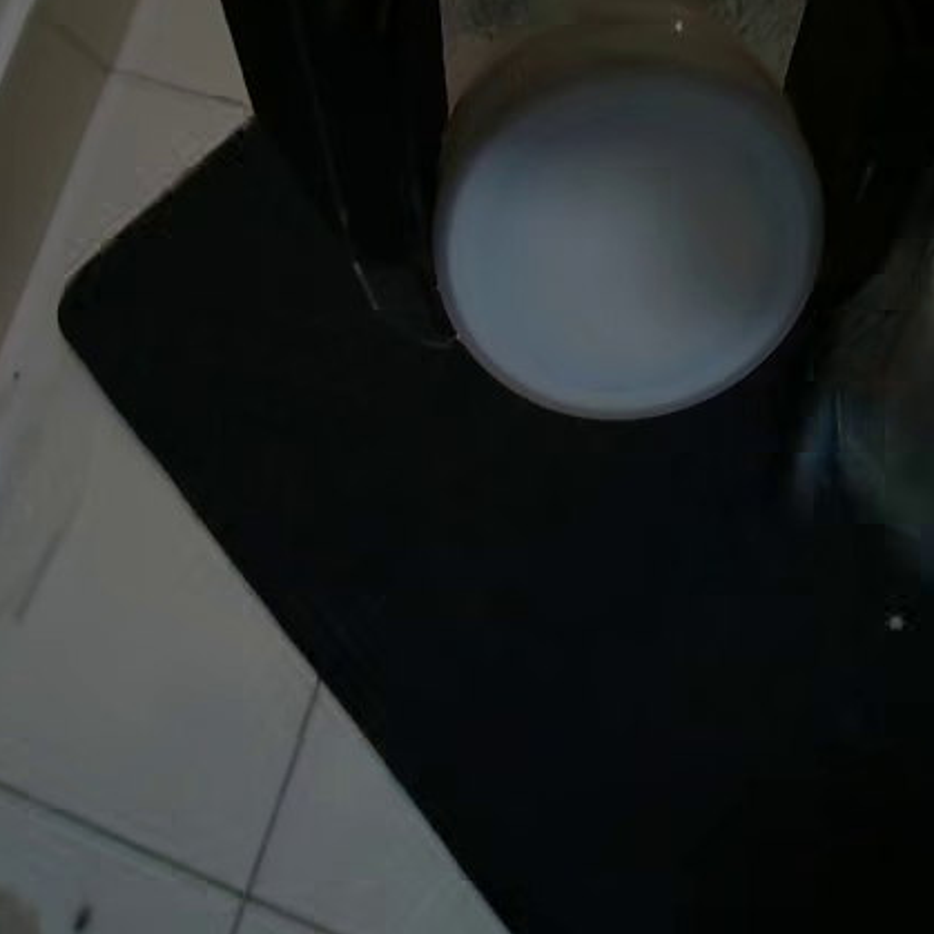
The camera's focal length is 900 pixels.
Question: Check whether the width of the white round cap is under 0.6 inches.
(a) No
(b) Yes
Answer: a

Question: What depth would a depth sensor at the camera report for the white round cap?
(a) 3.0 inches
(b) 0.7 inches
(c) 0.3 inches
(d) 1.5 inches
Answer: a

